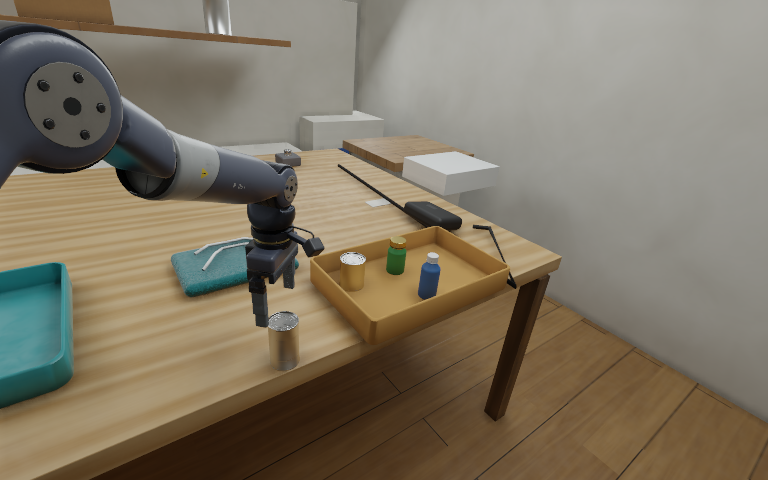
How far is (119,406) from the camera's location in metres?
0.633

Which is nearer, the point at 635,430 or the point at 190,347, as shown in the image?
the point at 190,347

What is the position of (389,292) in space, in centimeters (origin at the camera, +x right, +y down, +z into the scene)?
(1.4, 13.6, 98.3)

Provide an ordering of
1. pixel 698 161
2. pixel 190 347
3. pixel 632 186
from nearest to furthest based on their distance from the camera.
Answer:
pixel 190 347 → pixel 698 161 → pixel 632 186

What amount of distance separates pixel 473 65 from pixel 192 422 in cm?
247.9

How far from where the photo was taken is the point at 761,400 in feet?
5.316

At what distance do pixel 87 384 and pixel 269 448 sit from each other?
2.737ft

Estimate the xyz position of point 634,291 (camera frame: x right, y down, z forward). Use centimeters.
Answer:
(128.1, 26.3, 194.3)

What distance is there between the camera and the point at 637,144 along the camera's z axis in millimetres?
1797

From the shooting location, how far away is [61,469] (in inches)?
21.33

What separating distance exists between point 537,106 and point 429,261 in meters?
1.660

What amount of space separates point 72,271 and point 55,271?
71mm

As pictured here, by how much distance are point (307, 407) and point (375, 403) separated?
0.271 meters

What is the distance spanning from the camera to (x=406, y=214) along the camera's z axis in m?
1.475

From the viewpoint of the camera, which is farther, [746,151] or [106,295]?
[746,151]

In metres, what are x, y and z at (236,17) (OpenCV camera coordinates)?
(-0.876, -1.322, 2.258)

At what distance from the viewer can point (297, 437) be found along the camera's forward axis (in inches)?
54.49

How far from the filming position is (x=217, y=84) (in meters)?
2.344

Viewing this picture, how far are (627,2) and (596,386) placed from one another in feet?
5.713

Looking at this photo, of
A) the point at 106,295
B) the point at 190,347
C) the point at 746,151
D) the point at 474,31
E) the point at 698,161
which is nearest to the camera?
the point at 190,347

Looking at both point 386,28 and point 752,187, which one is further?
point 386,28

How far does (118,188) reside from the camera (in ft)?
4.820

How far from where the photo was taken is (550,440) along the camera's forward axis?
1459 mm
